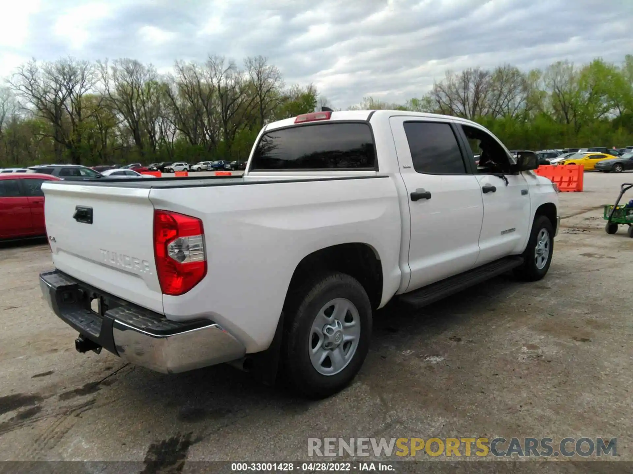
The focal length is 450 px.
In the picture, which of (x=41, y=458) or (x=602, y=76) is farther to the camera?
(x=602, y=76)

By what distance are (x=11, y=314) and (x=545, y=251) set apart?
6.35m

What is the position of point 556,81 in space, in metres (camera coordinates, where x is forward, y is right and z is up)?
(67.81, 36.51, 23.66)

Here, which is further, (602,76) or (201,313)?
(602,76)

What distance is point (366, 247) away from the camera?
10.3 ft

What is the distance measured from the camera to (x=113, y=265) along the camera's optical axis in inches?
102

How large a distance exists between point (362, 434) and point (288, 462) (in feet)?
1.57

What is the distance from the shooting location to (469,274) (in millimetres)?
4250

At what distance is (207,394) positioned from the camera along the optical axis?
10.1 ft

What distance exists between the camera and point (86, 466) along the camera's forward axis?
2.38 m

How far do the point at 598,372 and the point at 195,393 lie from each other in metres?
2.90

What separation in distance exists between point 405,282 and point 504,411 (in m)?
1.11

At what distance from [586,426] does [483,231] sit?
2.02 meters

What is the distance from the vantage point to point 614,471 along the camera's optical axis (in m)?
2.28

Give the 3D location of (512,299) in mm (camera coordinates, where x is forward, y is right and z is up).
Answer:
(4926, 2164, -691)

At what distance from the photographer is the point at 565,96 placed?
220ft

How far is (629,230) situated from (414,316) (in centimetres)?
639

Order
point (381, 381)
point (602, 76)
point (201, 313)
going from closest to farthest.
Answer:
point (201, 313)
point (381, 381)
point (602, 76)

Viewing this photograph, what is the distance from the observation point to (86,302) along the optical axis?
296 centimetres

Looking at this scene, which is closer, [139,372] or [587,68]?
[139,372]

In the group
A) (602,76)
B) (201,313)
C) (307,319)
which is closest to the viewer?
(201,313)

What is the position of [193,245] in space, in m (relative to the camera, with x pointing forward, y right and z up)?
(2.20, -0.61, -0.04)

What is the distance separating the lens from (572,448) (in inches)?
96.6
